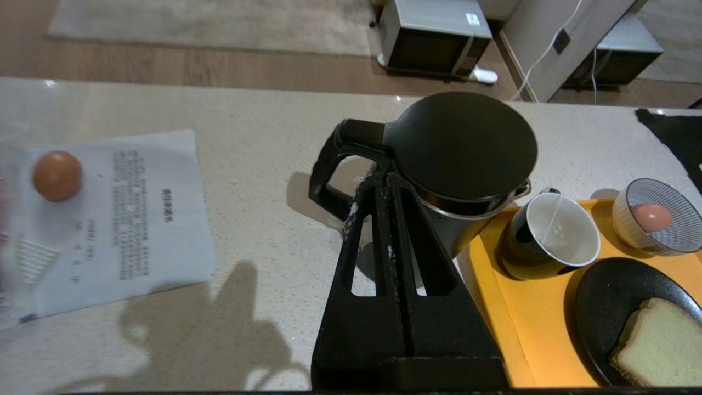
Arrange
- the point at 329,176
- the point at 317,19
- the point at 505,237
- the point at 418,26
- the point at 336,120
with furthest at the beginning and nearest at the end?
the point at 317,19, the point at 418,26, the point at 336,120, the point at 505,237, the point at 329,176

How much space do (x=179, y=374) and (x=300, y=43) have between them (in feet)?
6.08

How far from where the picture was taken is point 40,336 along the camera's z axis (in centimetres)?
34.2

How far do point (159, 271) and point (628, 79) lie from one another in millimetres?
2554

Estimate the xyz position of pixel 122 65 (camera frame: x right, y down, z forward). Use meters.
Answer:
(-1.038, -0.617, 1.587)

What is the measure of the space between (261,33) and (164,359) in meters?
1.88

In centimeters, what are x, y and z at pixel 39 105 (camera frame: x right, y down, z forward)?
(-40.6, -12.6, 45.6)

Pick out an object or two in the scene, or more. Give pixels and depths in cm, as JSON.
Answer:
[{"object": "kettle", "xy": [460, 143], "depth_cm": 28.5}]

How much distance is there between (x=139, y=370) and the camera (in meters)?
0.34

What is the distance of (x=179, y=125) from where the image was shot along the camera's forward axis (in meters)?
0.48

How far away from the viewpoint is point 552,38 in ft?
5.65

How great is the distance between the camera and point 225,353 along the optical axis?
1.190ft

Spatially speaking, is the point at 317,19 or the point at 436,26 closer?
the point at 436,26

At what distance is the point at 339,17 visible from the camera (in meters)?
2.07

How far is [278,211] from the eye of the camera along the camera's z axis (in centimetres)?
45.2

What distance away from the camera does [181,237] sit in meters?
0.41

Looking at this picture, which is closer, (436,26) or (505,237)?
(505,237)

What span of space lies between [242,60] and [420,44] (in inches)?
34.92
